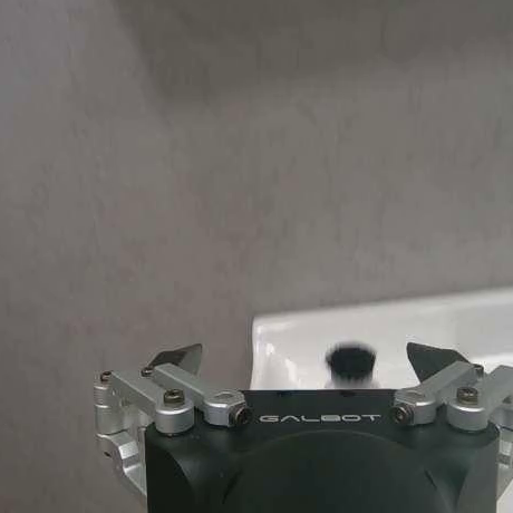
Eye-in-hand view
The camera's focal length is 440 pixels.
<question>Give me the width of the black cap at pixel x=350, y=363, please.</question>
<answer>0.030 m</answer>
